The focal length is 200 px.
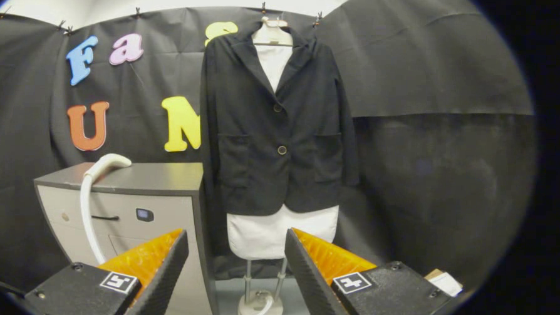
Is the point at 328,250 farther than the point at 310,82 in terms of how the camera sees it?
No

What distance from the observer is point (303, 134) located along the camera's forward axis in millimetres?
535

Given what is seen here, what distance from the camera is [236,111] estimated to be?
50.5 cm

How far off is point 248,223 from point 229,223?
0.054 m

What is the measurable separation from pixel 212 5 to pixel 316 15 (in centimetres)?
65.4

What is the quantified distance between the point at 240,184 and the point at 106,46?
117.5 centimetres

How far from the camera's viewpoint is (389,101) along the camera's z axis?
24.82 inches

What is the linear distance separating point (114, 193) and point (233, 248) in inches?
14.95

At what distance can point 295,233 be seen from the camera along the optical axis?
0.145 meters

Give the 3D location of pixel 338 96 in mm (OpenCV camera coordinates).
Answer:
(184, -208, 567)

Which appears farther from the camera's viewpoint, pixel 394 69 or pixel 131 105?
pixel 131 105

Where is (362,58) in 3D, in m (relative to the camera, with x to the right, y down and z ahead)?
(0.376, -0.470, 0.710)

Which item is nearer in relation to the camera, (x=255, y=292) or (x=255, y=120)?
(x=255, y=120)

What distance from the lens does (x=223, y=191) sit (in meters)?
0.519

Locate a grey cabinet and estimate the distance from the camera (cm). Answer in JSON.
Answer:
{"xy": [135, 178], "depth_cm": 41.5}

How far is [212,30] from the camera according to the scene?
0.837 meters

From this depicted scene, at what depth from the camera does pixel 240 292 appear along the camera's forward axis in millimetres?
876

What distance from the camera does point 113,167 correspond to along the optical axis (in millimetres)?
492
